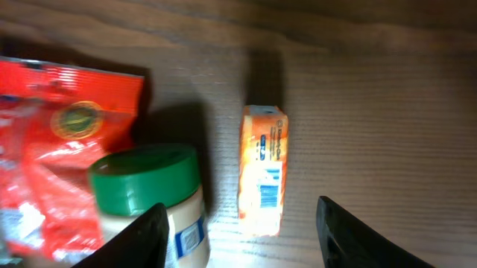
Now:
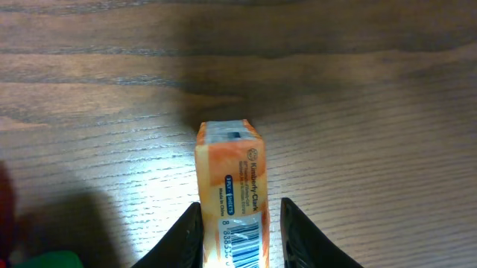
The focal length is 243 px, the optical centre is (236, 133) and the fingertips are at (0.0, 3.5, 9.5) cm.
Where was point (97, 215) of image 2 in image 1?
[202, 123]
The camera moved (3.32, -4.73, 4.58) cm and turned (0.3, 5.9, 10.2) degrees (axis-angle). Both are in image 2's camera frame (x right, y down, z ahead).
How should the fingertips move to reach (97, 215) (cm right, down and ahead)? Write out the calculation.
Same point in image 1: (202, 123)
Lens distortion: small
Without the rotation = (202, 123) rotated by (-0.3, -5.9, -10.2) degrees = (175, 133)
Parallax in y = 133 − 215 = -82 px
Pixels from centre = 133 − 133 = 0 px
Depth = (focal length × move down − pixels from centre × move ahead) ÷ parallax = (243 × (-4.73) − 0 × 4.58) ÷ (-82) = (-1149.39 − 0) ÷ (-82) = -1149.39 ÷ (-82) = 14.0 cm
Right of the camera = (x − centre x) × depth ÷ focal length = (97 − 236) × 14.0 ÷ 243 = -8.0 cm
Down from the camera = (y − centre y) × depth ÷ focal length = (215 − 133) × 14.0 ÷ 243 = 4.7 cm
Offset = (right, down, depth) − fingertips = (-8.0, 4.7, 14.0) − (0.0, 3.5, 9.5) = (-8.0, 1.2, 4.5) cm
Between the fingers? no
